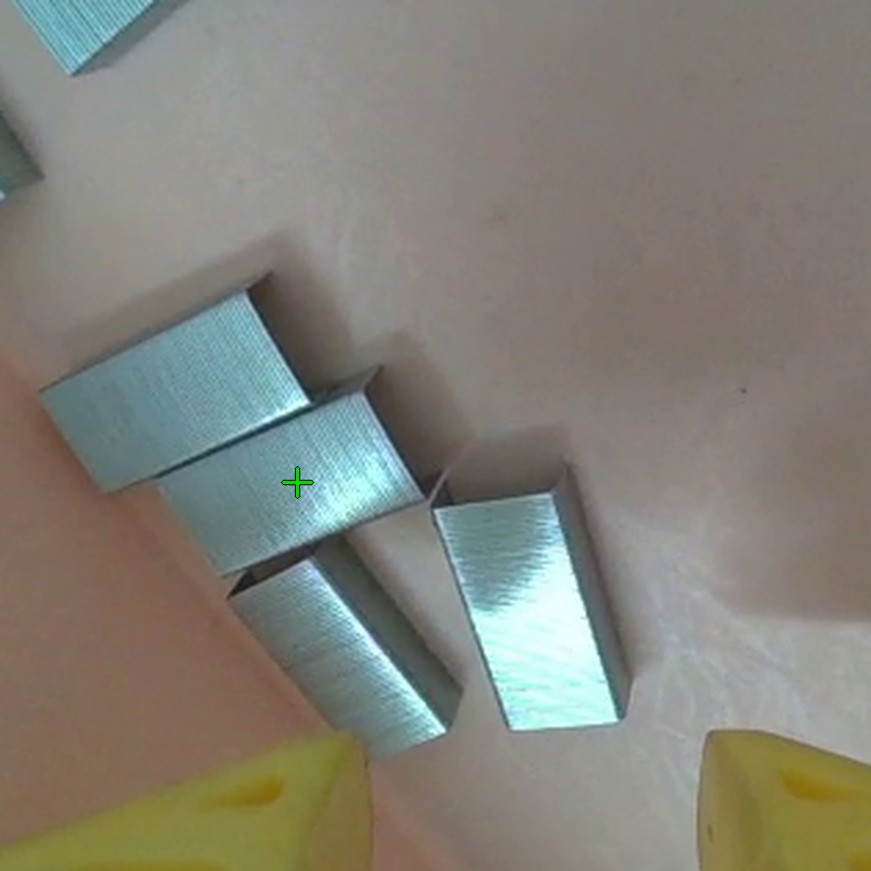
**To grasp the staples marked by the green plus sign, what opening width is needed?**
0.5 inches

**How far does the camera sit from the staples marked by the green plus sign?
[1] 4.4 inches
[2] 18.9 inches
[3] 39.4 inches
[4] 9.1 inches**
[1]

